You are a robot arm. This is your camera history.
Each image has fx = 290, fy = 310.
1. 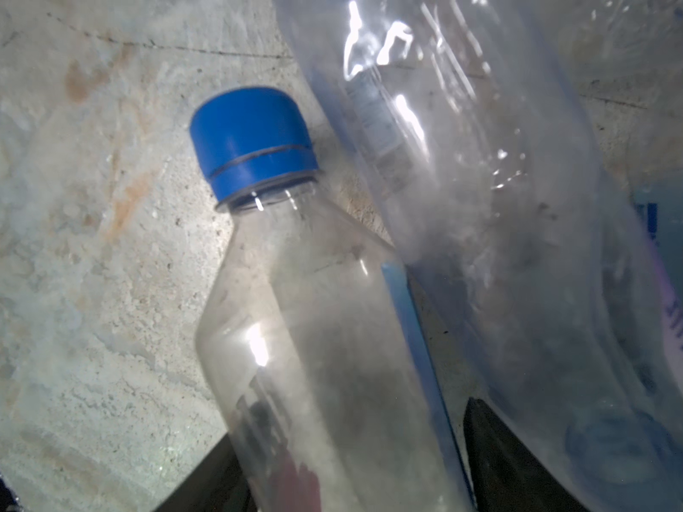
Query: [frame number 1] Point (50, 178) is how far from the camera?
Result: Looks like 12.0 cm.
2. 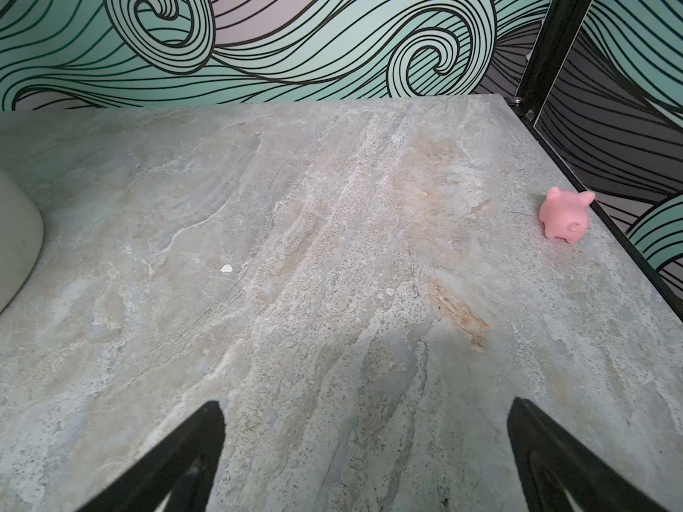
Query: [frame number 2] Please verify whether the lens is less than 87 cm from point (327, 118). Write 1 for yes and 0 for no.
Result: 1
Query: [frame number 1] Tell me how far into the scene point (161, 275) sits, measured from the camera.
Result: Maybe 12.2 cm.
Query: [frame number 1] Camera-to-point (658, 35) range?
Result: It's roughly 9.2 cm from the lens.
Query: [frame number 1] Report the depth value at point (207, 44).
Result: Maybe 10.7 cm.
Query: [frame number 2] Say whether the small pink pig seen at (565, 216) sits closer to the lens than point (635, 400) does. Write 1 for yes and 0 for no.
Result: 0
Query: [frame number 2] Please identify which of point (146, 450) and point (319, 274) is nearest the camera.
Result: Point (146, 450), I think.
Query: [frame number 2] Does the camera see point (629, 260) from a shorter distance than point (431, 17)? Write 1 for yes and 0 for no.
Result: 1
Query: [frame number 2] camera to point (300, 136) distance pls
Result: Maybe 32.9 cm.
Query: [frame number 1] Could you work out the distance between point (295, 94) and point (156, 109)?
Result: Around 5.2 cm, point to point.
